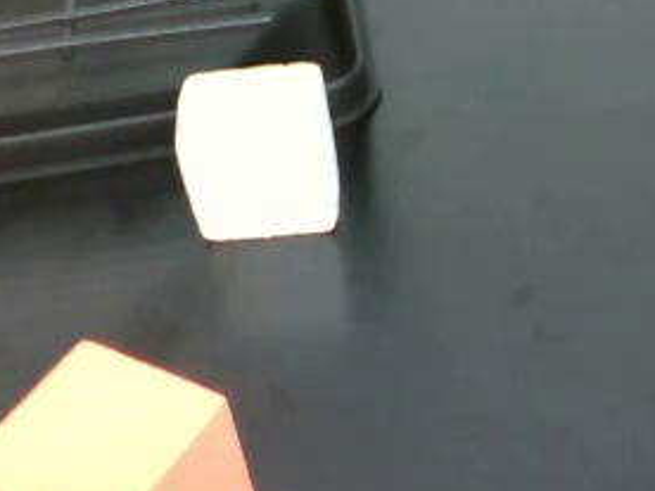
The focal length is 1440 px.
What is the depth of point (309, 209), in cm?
37.0
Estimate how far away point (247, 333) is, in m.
0.344
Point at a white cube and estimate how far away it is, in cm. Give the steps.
Position in the image: (257, 164)
Edges: (248, 70), (264, 237)
Size in the image = sqrt((264 - 248)^2 + (237 - 70)^2) = 168 px
Physical size: about 4.3 cm
Depth = focal length * physical size / size in the image = 1440 * 4.3 / 168 = 36.9 cm
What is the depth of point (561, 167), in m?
0.382
